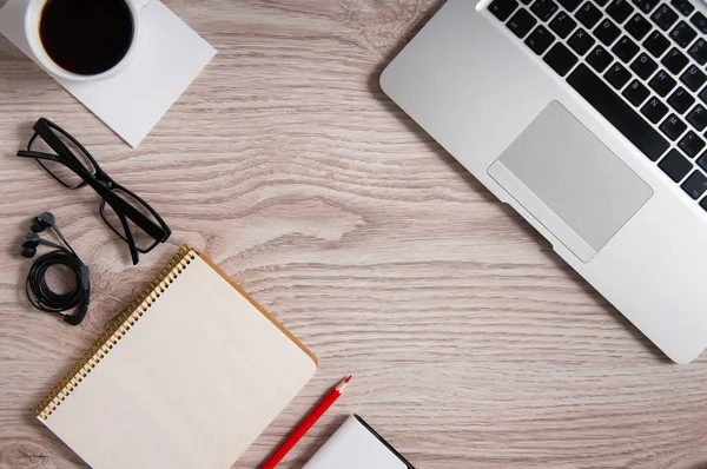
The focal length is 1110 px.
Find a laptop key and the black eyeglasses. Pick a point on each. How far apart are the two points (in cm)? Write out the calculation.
Laptop key: pixel (618, 112), depth ≈ 85.8 cm
Black eyeglasses: pixel (92, 174), depth ≈ 88.3 cm
Gap across the image ≈ 41.4 cm
Depth gap = 88.3 - 85.8 = 2.5 cm
Straight-line distance = √(gap across the image² + depth gap²) = √(41.4² + 2.5²) = 41.5 cm
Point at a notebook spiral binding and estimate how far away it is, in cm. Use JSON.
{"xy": [116, 331], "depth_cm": 88.3}
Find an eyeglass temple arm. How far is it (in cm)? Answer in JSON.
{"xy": [104, 193], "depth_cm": 87.6}
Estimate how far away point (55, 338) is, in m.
0.893
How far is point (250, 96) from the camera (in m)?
0.887
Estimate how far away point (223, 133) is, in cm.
88.9
